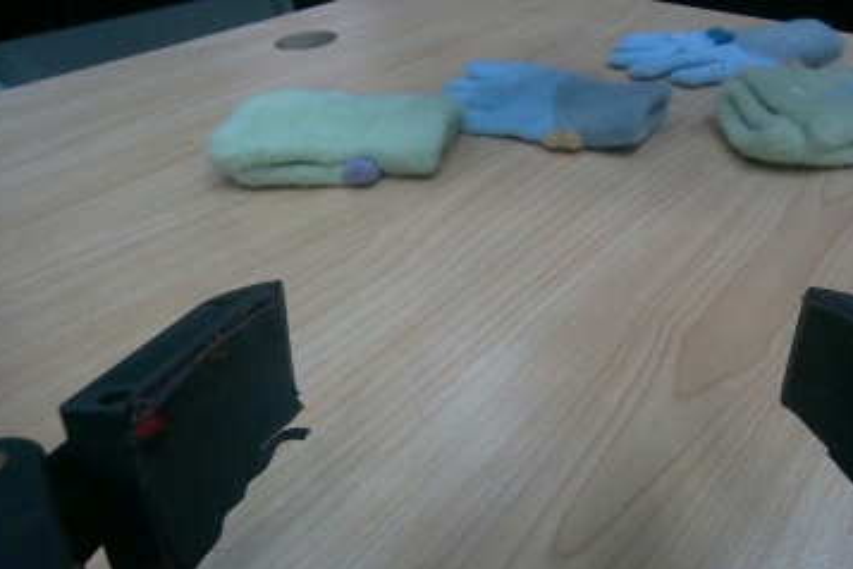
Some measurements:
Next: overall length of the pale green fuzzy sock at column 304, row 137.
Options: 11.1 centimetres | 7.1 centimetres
11.1 centimetres
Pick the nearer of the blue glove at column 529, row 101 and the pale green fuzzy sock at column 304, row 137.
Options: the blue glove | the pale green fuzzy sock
the pale green fuzzy sock
